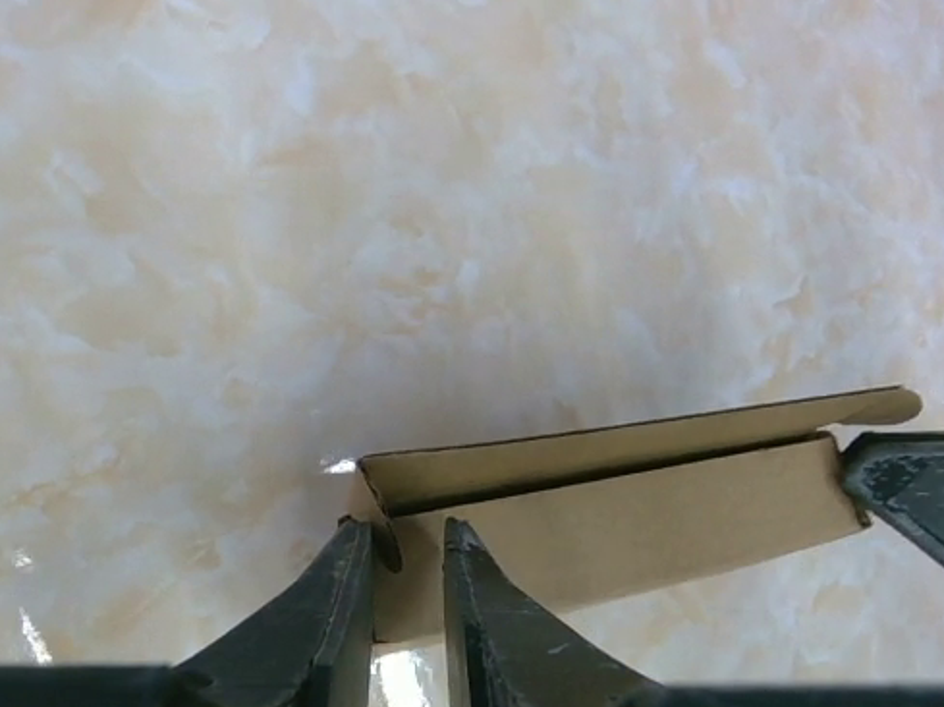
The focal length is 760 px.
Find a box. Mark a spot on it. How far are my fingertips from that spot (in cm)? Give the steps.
Where the fingertips would meet: pixel (408, 540), depth ≈ 14.9 cm
Box: pixel (593, 514), depth ≈ 17.3 cm
Ahead = object depth − fingertip depth = 17.3 − 14.9 = 2.4 cm
Right of the fingertips ≈ 4.3 cm
Down from the fingertips ≈ -0.3 cm
Total distance = √(ahead² + right² + down²) = √(2.4² + 4.3² + (-0.3)²) = 4.9 cm
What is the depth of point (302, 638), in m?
0.09
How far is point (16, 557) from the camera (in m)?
0.20
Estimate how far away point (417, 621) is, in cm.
15.6
